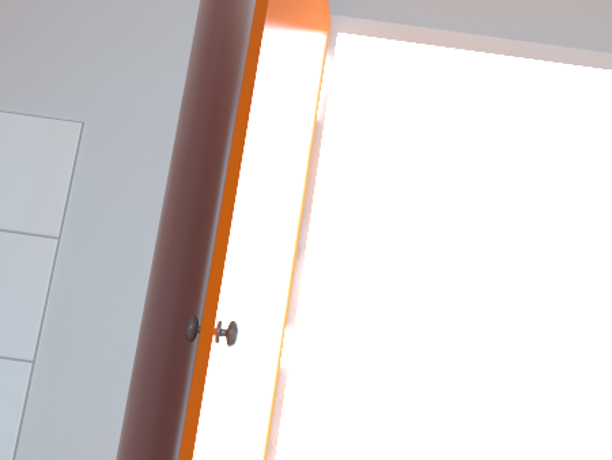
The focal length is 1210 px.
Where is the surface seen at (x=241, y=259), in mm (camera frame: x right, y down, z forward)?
(-103, 46, 1941)

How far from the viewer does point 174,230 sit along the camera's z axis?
2011 mm

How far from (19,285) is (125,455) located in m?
0.30

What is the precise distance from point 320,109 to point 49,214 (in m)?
1.10

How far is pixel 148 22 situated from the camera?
1906 mm

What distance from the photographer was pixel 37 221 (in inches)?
71.6

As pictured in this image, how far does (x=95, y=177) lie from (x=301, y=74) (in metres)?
0.69

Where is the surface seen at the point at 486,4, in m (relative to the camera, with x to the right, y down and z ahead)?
(0.44, -0.55, 2.92)

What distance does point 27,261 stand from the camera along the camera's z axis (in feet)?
5.91

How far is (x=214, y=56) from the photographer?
2.21 metres

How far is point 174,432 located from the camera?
96.4 inches

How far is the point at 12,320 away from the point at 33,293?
0.16ft

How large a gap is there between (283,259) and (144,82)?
0.70m

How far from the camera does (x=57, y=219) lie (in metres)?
1.82

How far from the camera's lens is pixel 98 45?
6.22 feet

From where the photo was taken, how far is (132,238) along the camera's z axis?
5.97ft

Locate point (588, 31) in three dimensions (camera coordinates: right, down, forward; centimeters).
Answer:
(69, -48, 290)

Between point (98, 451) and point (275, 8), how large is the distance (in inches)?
30.0
